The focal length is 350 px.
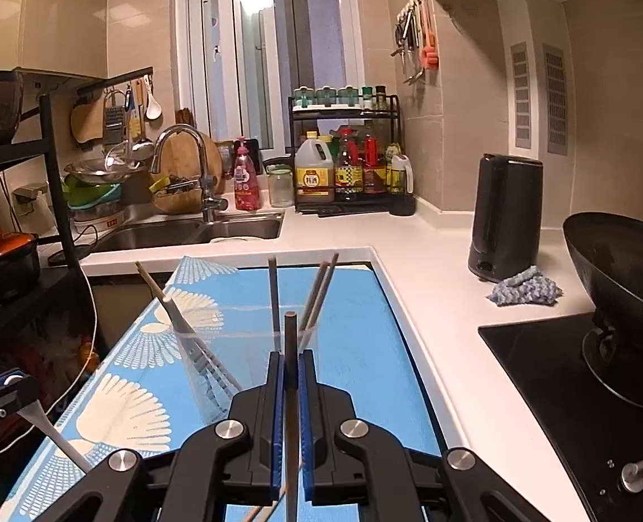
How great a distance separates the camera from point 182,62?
1.208m

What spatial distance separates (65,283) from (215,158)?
0.724 meters

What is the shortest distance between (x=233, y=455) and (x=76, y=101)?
168.2 cm

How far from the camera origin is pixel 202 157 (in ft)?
3.750

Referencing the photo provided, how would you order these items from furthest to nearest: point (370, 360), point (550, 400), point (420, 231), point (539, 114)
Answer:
point (420, 231) > point (539, 114) > point (370, 360) > point (550, 400)

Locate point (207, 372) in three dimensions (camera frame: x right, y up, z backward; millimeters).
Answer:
(-120, -117, -337)

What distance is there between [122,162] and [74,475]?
3.926 ft

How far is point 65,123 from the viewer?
1105 millimetres

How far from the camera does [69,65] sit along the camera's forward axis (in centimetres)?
84.8

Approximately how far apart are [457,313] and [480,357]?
0.120 meters

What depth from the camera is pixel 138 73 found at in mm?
1126

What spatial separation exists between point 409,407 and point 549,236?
2.280 feet

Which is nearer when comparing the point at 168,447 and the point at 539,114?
the point at 168,447

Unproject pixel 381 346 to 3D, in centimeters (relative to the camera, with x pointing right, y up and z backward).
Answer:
(9.8, -13.6, -53.6)

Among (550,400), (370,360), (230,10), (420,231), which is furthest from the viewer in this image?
(230,10)

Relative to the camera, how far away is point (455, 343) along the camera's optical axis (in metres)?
0.447

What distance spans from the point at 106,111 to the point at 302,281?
1174 mm

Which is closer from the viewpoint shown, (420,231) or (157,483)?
(157,483)

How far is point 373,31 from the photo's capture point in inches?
45.05

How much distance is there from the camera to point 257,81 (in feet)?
4.260

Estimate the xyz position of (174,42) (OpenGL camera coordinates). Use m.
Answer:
(-0.586, 0.929, -1.130)

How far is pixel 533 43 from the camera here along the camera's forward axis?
0.623m

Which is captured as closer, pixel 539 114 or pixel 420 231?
pixel 539 114
